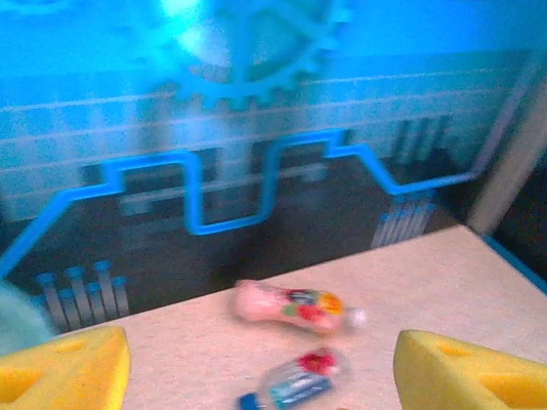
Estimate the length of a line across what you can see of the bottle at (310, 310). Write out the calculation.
Physical span ≈ 20.9 cm
Edge pixels: (234, 298), (364, 319)
Span in pixels = √((364 - 234)² + (319 - 298)²) = 132 px
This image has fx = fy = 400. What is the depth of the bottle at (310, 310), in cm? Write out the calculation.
Distance from the camera = focal length · physical span / span in pixels = 400 · 20.9 / 132 = 63.3 cm
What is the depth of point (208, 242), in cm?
62.2
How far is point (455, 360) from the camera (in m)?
0.07
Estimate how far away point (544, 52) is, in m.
0.67
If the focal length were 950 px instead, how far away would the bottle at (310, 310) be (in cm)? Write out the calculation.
Distance from the camera = focal length · physical span / span in pixels = 950 · 20.9 / 132 = 150.4 cm
